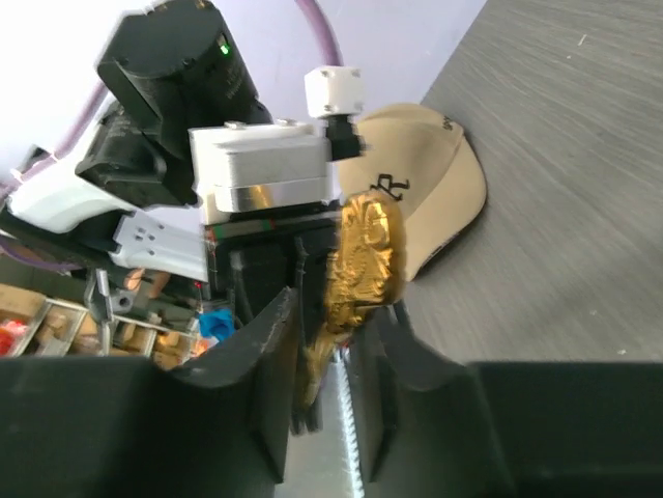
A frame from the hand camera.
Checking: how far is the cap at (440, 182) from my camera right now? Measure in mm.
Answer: about 488 millimeters
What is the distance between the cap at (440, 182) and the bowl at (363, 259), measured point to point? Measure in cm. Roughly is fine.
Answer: about 40 centimeters
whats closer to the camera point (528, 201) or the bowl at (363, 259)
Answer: the bowl at (363, 259)
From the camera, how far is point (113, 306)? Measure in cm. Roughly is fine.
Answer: about 77 centimeters
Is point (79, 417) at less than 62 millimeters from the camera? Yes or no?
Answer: yes
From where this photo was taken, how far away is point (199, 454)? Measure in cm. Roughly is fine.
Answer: about 5 centimeters
